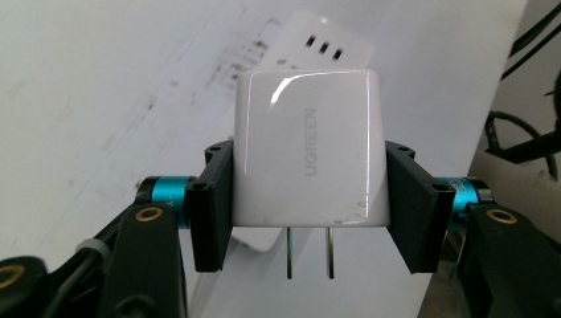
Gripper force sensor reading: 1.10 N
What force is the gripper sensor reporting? The gripper force sensor reports 1.10 N.
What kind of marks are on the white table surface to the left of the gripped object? Dark smudges and scuffs
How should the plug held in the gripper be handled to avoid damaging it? Grip the body, not the prongs
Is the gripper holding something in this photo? Yes, it is
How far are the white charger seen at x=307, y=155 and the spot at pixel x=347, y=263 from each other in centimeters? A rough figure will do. 18
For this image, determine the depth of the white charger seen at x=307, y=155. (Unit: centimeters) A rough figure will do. 10
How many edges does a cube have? A cube has 12 edges.
